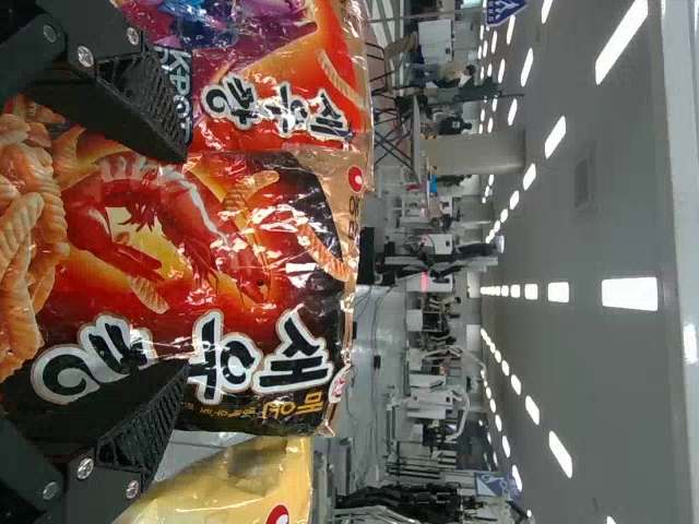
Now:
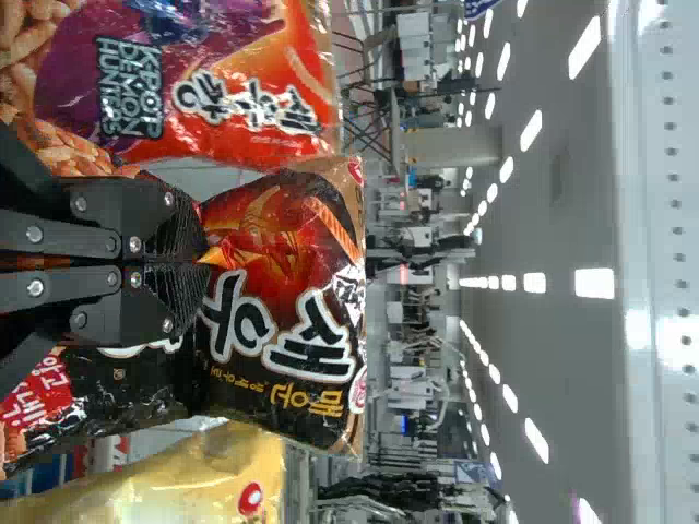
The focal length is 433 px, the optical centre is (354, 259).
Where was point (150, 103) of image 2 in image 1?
[179, 107]
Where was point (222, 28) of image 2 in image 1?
[253, 32]
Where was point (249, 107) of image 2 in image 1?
[280, 112]
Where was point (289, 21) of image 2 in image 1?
[321, 23]
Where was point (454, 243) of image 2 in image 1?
[475, 251]
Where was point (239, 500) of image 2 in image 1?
[266, 523]
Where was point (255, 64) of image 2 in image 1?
[286, 68]
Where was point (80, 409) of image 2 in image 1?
hidden
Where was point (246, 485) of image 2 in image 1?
[273, 508]
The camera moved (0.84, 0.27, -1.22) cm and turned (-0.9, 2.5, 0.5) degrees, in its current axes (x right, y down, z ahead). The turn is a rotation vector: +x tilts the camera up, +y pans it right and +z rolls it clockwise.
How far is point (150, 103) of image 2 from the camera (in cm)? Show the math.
Same point in image 1: (179, 107)
Lens distortion: small
With the camera's turn undone = (179, 107) rotated by (0.9, -2.5, -0.5) degrees = (154, 98)
Disparity in y = 98 - 103 = -5 px, too small to triangulate
Depth by eye ≈ 23.7 cm
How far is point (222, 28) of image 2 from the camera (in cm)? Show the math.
Same point in image 1: (253, 32)
Lens distortion: small
With the camera's turn undone = (253, 32) rotated by (0.9, -2.5, -0.5) degrees = (230, 22)
Disparity in x = 230 - 222 = 8 px, too small to triangulate
Depth by eye ≈ 26.2 cm
